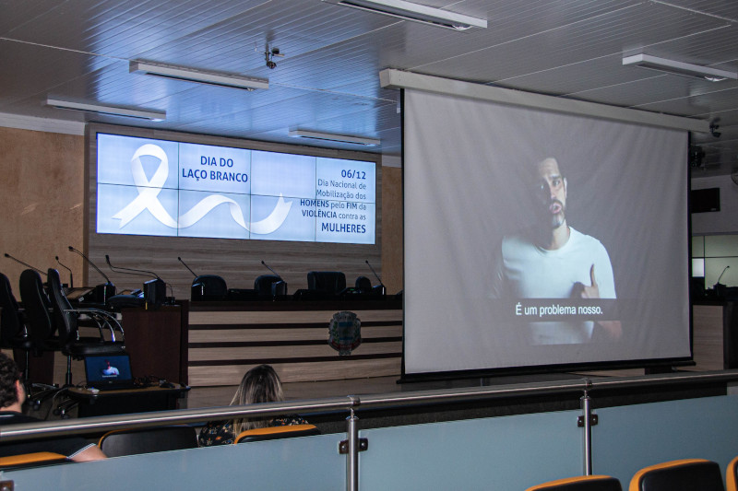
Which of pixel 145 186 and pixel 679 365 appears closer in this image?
pixel 679 365

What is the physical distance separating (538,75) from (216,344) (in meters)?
4.00

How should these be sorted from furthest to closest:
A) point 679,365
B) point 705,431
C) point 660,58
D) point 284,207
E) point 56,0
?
1. point 284,207
2. point 679,365
3. point 660,58
4. point 56,0
5. point 705,431

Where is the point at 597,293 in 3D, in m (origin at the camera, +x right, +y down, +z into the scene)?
(2.12, 0.45, 7.00)

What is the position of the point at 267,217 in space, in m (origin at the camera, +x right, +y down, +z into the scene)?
(-1.43, -0.39, 10.66)

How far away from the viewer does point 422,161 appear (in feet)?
19.9

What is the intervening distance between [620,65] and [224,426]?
4983mm

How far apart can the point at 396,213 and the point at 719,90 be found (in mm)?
5616

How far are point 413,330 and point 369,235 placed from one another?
5.74 metres

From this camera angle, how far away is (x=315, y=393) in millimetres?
7008

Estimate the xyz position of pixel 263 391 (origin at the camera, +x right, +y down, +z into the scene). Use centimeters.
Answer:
(-45, 63, 323)

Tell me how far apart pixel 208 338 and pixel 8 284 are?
187 centimetres

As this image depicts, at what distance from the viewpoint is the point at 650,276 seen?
7406mm

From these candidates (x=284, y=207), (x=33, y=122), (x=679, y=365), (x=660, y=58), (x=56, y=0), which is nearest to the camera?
(x=56, y=0)

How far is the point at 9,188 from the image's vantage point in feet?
29.4

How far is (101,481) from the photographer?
6.66 ft

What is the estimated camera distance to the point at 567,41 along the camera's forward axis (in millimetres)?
5918

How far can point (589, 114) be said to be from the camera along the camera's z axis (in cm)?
716

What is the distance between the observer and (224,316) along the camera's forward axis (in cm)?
749

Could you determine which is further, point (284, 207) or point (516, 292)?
point (284, 207)

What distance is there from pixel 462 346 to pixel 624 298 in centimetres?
193

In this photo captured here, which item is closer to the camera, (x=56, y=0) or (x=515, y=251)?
(x=56, y=0)

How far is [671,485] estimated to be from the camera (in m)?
2.30
